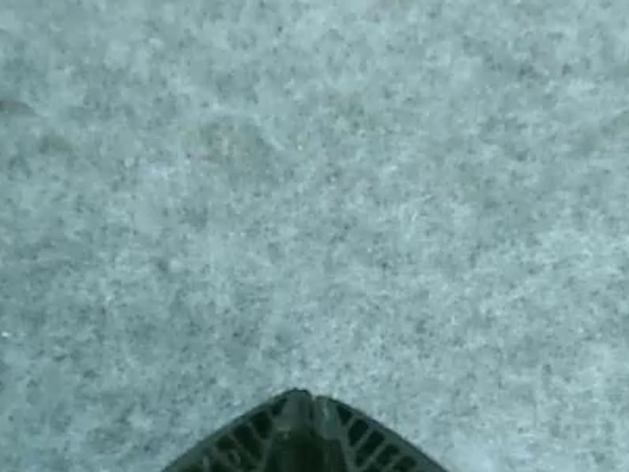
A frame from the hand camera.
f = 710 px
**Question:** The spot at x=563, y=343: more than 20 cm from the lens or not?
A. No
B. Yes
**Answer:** A.

